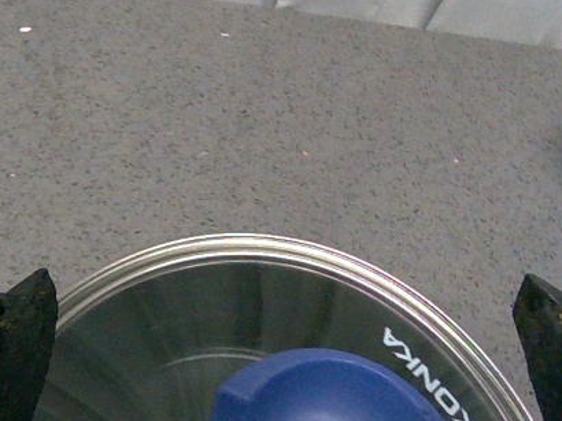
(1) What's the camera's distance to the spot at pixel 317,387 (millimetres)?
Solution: Around 108 mm.
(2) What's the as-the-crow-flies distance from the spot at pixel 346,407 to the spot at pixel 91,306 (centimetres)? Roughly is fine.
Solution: approx 8 cm
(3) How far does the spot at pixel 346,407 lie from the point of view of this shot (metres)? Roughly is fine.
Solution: About 0.11 m.
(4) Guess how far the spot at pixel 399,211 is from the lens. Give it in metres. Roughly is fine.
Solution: Roughly 0.32 m from the viewpoint.
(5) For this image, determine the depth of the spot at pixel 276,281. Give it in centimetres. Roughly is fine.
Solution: I'd estimate 18 cm.
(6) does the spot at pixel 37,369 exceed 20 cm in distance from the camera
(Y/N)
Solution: N
